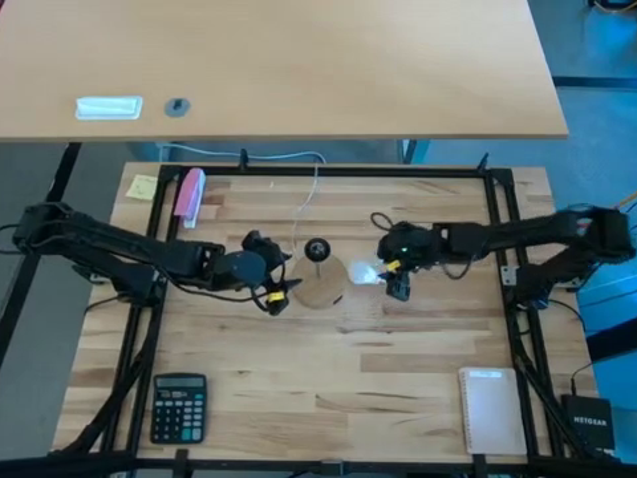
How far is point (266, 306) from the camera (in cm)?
85.3
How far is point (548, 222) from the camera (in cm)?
70.7
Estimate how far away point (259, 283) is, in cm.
85.3
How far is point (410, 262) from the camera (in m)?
0.917
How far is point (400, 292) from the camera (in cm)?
92.9
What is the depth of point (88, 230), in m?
0.688
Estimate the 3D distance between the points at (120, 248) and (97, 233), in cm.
4.3
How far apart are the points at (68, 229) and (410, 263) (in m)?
0.647
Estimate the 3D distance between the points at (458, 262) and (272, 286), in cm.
37.0
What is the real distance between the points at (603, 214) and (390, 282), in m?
0.420
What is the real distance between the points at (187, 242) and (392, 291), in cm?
43.7
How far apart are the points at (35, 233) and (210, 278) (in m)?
0.288
